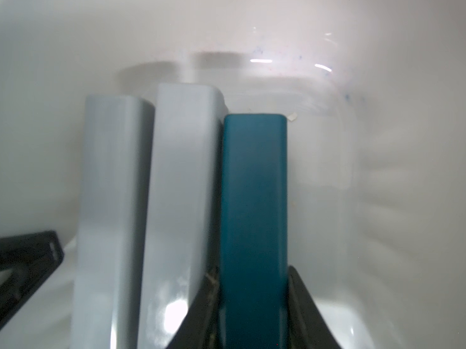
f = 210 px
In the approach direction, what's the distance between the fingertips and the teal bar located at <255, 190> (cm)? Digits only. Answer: 0.8
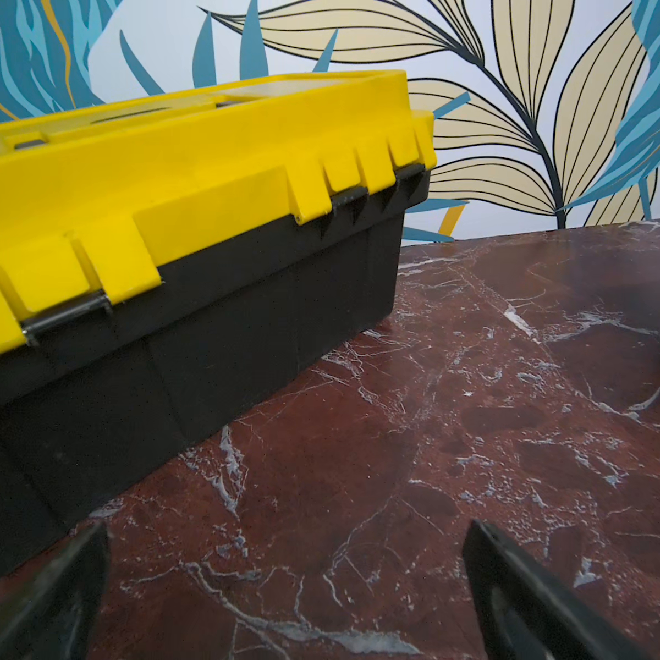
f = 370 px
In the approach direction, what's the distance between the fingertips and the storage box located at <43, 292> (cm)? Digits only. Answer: 6.5
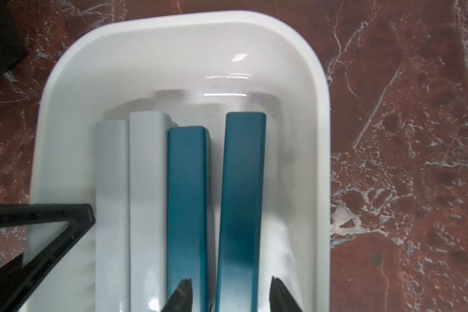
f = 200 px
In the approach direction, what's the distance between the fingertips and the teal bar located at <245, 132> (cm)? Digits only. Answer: 6.7
